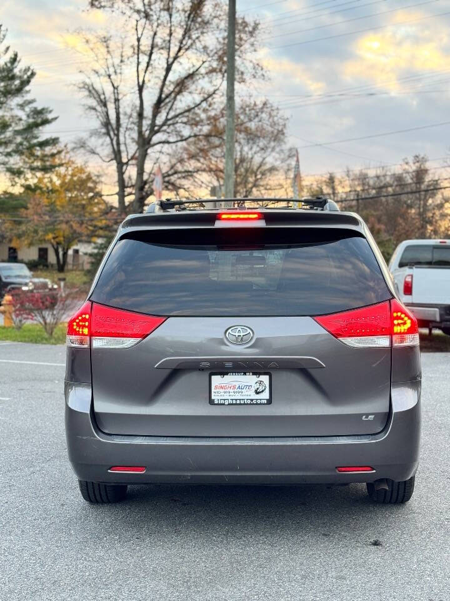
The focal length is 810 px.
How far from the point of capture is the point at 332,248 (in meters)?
4.45

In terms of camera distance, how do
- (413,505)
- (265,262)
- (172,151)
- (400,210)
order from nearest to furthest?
(265,262), (413,505), (172,151), (400,210)

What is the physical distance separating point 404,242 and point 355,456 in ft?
48.5

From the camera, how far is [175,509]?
5117mm

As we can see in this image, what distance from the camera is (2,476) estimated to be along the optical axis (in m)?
5.98

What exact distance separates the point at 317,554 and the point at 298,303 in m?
1.32

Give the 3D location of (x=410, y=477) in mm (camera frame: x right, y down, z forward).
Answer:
(1080, 1025, 4684)

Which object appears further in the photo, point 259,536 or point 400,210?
point 400,210

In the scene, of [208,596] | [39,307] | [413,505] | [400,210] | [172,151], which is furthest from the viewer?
[400,210]

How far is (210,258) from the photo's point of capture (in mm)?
4398

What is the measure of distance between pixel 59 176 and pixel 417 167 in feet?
105

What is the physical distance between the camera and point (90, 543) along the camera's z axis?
176 inches

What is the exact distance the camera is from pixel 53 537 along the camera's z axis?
4570 mm

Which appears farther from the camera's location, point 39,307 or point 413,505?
point 39,307

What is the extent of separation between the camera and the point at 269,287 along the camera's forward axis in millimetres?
4359

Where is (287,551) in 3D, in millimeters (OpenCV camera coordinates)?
(335, 1334, 4297)

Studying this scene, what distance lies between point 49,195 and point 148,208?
6823 cm

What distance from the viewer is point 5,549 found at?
436cm

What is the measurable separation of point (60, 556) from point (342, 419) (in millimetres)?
1651

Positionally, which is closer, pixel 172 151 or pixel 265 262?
pixel 265 262

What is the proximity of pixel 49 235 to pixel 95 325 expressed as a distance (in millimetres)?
68909

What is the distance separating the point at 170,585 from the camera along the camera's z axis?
381cm

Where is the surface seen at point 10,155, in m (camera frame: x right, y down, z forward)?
(-17.75, -12.00, 66.88)
